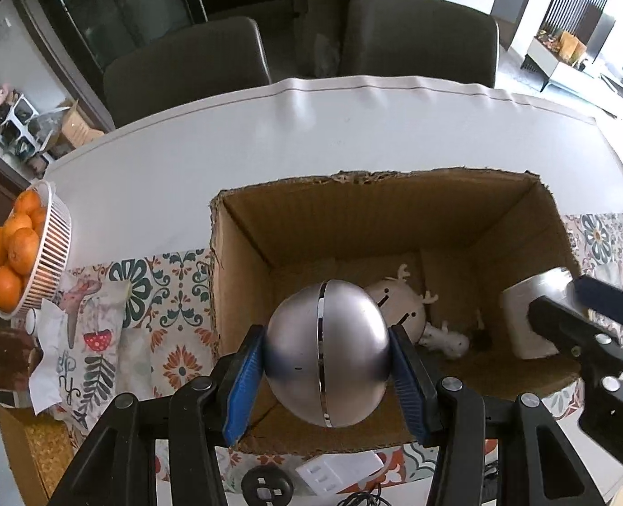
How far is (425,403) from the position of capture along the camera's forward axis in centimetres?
6.6

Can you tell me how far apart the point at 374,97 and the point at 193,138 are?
0.956 ft

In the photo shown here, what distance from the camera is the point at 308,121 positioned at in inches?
14.67

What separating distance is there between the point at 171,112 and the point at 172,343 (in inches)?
15.67

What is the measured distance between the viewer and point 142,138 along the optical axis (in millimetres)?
402

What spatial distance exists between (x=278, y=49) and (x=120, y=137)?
5.554 ft

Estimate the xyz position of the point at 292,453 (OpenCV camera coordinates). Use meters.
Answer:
(-0.010, 0.096, 0.108)

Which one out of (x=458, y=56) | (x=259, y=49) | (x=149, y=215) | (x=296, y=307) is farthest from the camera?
(x=458, y=56)

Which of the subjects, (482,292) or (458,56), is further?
(458,56)

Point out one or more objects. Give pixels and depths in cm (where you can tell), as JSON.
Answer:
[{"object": "open cardboard box", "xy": [375, 221], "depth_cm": 20.4}, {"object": "black round plug", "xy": [266, 489], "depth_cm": 19.5}, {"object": "silver ball", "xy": [325, 352], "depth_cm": 9.3}, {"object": "adapter", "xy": [519, 325], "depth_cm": 10.8}, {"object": "white socket block", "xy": [339, 474], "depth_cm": 20.5}, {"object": "crumpled printed cloth", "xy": [86, 329]}]

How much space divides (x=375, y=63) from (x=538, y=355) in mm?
638

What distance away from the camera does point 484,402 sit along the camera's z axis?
0.207 feet

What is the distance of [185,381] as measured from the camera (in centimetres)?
26.2

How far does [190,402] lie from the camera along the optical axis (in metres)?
0.07

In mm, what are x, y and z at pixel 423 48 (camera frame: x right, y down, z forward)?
(246, -468, 465)

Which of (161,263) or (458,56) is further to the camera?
(458,56)

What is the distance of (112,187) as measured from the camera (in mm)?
369

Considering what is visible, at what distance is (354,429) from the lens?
0.13 m
